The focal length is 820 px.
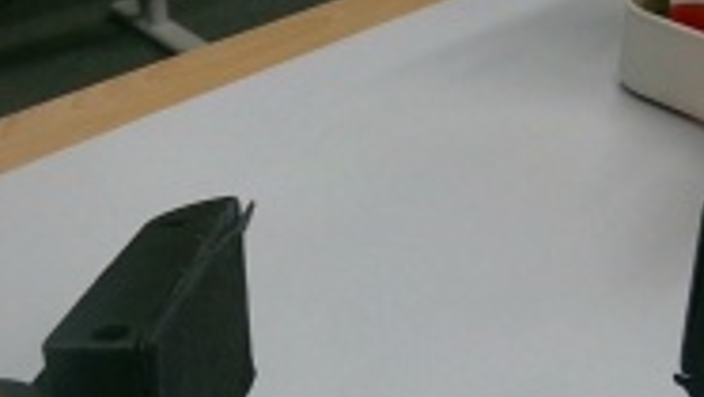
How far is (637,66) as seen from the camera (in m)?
0.441

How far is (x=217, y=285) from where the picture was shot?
95mm

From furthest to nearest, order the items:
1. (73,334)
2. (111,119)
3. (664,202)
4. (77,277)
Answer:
1. (111,119)
2. (664,202)
3. (77,277)
4. (73,334)

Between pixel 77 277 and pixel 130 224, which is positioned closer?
pixel 77 277

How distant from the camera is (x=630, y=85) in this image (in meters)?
0.454

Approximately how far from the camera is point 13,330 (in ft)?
0.976

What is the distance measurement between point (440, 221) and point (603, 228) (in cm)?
7.3

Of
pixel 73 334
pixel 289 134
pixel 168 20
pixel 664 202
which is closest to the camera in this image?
pixel 73 334

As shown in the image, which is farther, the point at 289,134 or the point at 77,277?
the point at 289,134

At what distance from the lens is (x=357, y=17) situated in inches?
22.34

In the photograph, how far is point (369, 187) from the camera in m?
0.379

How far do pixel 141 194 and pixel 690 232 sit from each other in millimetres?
243

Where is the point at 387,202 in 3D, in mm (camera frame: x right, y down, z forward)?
(17, 2, 369)

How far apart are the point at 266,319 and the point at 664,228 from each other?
18.2 cm

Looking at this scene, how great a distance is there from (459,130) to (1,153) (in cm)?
22.7

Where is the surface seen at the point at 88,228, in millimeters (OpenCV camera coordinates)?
(-107, 13, 347)

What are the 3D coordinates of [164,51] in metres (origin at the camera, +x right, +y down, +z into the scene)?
(-0.408, -0.320, 1.909)

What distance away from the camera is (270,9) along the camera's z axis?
2.108 metres

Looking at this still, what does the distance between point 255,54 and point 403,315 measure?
0.257 m

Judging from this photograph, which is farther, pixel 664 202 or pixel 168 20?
pixel 168 20

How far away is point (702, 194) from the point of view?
38.2cm

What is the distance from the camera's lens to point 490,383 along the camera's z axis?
0.926 feet

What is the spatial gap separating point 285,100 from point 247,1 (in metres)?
1.759
